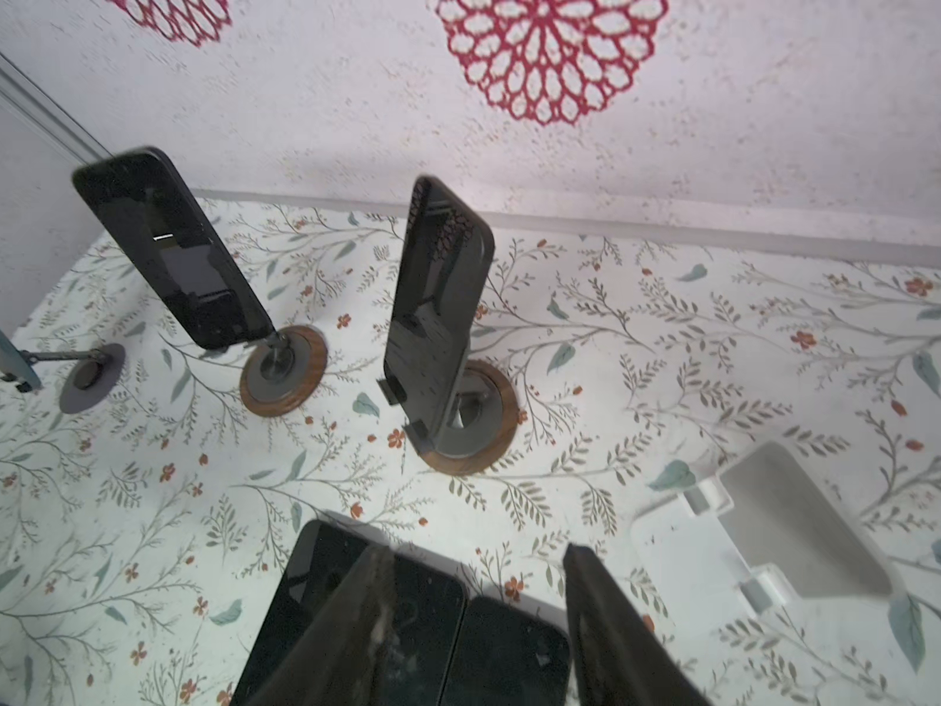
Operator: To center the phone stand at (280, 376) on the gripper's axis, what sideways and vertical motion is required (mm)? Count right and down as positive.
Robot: -190, 113
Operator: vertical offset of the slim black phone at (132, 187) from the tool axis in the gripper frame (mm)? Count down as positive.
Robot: -55
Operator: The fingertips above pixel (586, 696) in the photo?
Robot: yes
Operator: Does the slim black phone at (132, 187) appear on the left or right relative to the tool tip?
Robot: left
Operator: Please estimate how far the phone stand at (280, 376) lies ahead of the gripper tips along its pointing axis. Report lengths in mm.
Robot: 269
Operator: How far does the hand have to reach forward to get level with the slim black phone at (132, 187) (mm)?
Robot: 226
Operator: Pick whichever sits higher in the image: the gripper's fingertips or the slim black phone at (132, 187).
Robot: the slim black phone at (132, 187)
